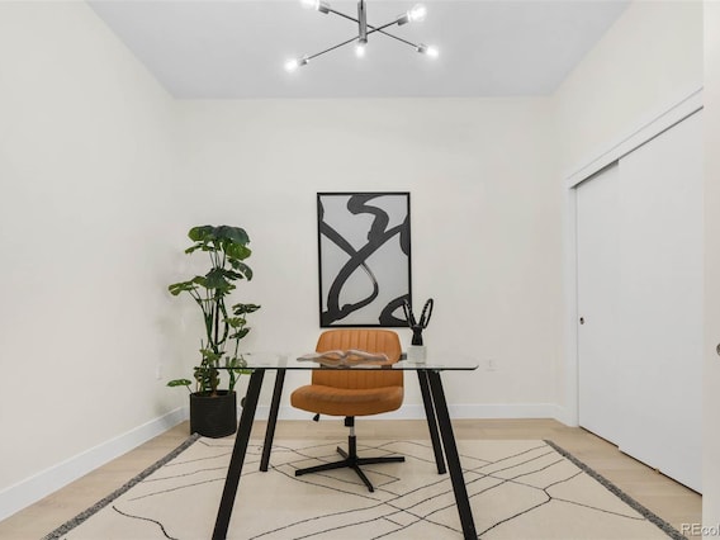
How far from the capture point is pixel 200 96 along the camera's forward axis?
426cm

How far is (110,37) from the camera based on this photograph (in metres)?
3.20

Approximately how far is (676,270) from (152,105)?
3.90 metres

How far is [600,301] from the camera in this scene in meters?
3.54

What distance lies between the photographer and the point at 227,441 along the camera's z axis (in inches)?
136

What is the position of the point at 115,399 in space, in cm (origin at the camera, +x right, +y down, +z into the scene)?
(-165, 88, 316)

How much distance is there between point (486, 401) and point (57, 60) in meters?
4.00

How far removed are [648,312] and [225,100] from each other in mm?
3794

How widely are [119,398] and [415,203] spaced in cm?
281

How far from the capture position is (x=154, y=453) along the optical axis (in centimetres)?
320

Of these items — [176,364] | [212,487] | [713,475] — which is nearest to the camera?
[713,475]

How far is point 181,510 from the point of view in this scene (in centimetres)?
226

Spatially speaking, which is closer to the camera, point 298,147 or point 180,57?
point 180,57

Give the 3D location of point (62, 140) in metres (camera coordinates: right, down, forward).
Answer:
(-1.71, -0.75, 2.69)

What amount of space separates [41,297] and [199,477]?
1.32 metres

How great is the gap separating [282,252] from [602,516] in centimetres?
306

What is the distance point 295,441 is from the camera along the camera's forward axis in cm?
340

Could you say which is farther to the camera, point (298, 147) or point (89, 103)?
point (298, 147)

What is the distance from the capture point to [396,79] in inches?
155

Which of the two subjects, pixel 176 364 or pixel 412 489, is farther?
pixel 176 364

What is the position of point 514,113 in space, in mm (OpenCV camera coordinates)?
(1412, -1436, 4308)

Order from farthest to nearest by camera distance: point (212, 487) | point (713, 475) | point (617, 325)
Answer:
point (617, 325) > point (212, 487) > point (713, 475)

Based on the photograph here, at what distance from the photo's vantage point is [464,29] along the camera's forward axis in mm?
3205
